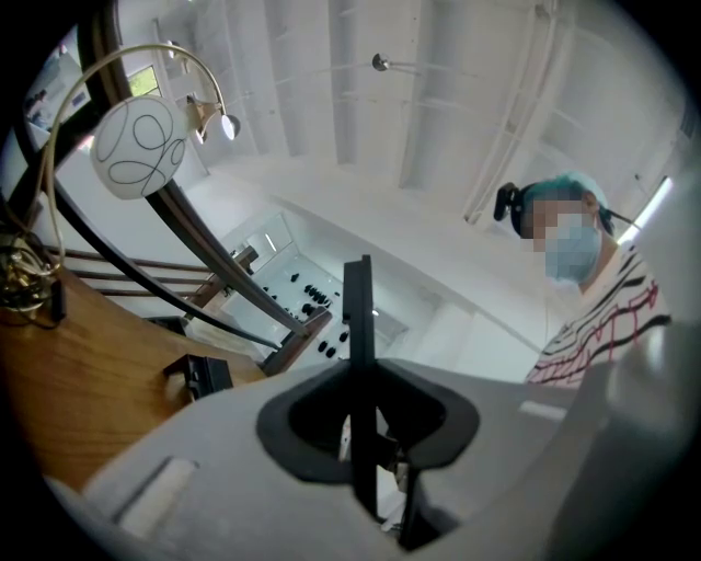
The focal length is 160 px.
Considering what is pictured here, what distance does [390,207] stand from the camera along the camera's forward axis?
2.35 metres

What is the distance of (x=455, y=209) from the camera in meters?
2.38

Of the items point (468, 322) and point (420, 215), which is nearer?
point (468, 322)

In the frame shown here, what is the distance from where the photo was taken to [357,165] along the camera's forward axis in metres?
3.13

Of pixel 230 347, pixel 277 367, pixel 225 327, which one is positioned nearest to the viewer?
pixel 225 327

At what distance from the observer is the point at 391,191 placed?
8.618 ft

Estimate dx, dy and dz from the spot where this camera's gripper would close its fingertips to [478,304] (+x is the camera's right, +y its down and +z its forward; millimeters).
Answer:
(1267, 207, 1410)

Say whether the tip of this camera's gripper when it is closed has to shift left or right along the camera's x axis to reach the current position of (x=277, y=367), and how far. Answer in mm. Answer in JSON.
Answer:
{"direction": "left", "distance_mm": 714}

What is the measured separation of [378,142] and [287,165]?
2277mm

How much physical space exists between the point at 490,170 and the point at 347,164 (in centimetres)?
278.7

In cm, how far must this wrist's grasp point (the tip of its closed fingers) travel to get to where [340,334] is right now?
359.2

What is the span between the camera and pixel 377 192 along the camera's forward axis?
2.60m

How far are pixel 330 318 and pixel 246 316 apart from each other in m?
2.98

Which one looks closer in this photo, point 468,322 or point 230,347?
point 468,322

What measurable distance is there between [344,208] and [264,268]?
2.70m

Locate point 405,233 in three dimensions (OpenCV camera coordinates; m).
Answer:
(0.624, -0.589, 2.053)

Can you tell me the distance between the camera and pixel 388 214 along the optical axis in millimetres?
2267

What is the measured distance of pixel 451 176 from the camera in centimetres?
217.9

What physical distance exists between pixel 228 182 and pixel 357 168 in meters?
3.57

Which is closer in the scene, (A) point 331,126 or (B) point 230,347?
(B) point 230,347

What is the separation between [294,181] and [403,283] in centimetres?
339.6

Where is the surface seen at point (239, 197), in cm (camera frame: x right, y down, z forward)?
(-264.5, -183.4, 303.1)

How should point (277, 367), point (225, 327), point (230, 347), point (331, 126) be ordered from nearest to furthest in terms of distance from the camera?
point (225, 327)
point (277, 367)
point (230, 347)
point (331, 126)

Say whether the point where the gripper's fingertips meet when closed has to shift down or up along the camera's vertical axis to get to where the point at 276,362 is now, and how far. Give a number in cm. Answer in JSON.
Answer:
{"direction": "down", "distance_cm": 64.4}

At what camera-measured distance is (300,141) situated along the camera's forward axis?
3304mm

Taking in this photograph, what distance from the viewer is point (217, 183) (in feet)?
11.63

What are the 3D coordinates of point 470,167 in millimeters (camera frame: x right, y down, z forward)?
(1674, -1670, 1894)
